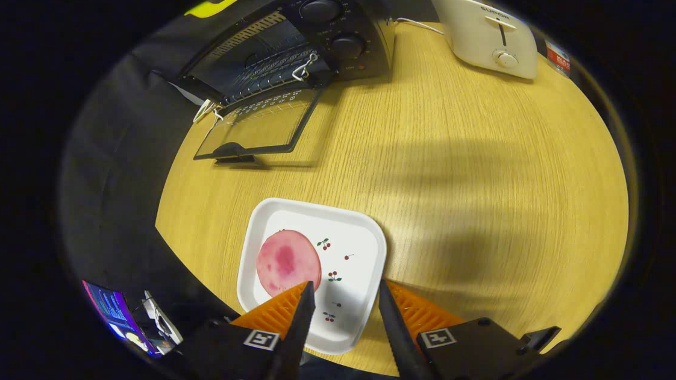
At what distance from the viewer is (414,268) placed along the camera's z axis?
0.447ft

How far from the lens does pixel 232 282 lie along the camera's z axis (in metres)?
0.215

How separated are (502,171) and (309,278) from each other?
0.696ft

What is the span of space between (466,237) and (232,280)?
0.291 metres

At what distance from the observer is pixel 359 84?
0.726 ft

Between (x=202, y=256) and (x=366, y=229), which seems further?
(x=202, y=256)

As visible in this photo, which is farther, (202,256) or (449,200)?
(202,256)

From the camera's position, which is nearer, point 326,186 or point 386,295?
point 386,295

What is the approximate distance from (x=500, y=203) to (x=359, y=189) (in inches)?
5.13

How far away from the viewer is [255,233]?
20.4 cm

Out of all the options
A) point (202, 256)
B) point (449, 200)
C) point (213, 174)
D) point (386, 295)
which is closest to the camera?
point (386, 295)

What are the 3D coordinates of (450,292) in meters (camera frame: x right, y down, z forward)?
(0.091, 0.094, 0.116)

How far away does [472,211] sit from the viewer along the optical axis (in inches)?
5.11

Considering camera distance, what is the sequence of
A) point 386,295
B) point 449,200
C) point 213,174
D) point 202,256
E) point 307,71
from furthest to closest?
point 213,174 > point 202,256 > point 307,71 > point 449,200 > point 386,295

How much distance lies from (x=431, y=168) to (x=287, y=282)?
0.616ft

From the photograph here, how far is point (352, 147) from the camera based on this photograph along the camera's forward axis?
198 millimetres

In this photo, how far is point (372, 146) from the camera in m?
0.188

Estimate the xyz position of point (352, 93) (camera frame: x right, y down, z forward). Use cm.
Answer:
(1.7, -14.5, 22.1)

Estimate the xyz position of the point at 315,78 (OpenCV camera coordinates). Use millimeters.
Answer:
(-30, -159, 201)

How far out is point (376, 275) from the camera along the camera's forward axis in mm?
141

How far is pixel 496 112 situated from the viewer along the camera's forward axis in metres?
0.136

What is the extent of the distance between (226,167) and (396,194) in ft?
0.940

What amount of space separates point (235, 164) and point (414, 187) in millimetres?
249
